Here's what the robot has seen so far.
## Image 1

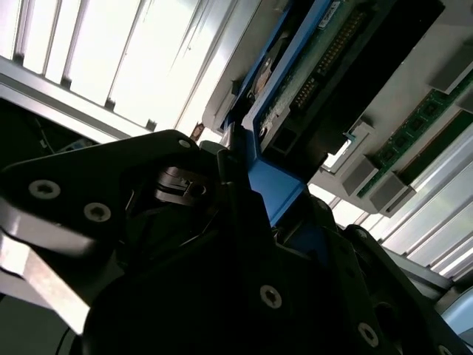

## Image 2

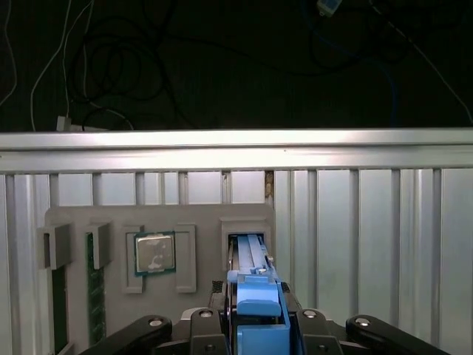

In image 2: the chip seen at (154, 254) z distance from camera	25.5 centimetres.
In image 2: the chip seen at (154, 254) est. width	3.3 centimetres.
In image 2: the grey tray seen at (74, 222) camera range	25.8 centimetres.
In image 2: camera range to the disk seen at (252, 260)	17.6 centimetres.
